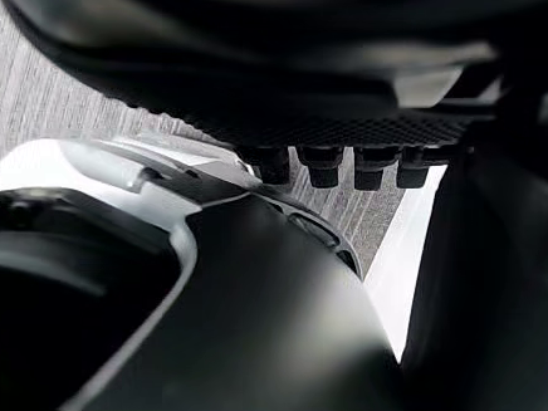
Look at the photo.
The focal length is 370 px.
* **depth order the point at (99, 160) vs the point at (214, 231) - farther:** the point at (99, 160)
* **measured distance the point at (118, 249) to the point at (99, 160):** 6.7 centimetres
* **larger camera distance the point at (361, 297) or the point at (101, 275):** the point at (361, 297)
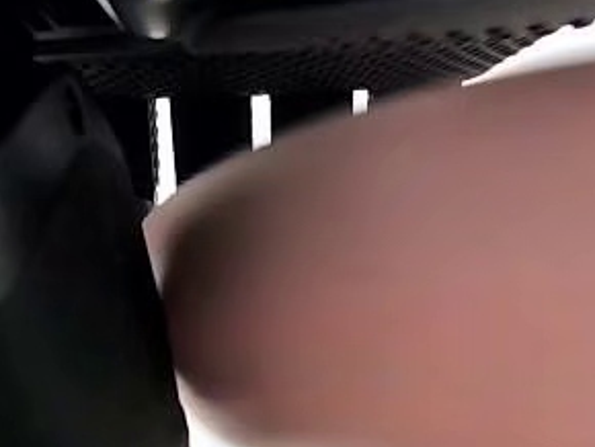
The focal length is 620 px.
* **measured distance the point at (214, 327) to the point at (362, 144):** 2.8 centimetres
